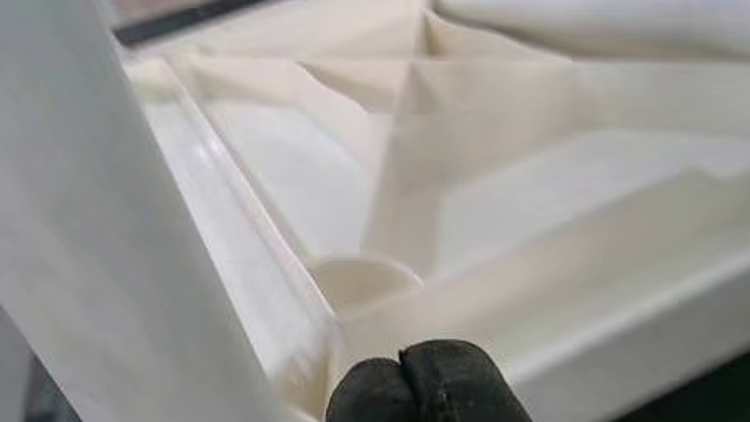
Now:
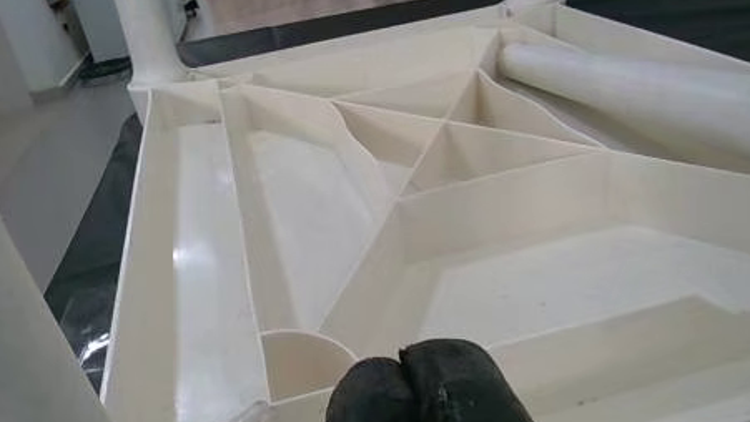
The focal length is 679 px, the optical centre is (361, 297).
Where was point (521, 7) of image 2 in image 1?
out of view
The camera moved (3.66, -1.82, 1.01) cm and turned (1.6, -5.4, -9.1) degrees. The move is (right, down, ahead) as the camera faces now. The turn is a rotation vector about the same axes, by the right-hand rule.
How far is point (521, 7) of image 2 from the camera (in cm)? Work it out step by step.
Same point in image 1: out of view, so can't triangulate
Depth ≈ 52.2 cm
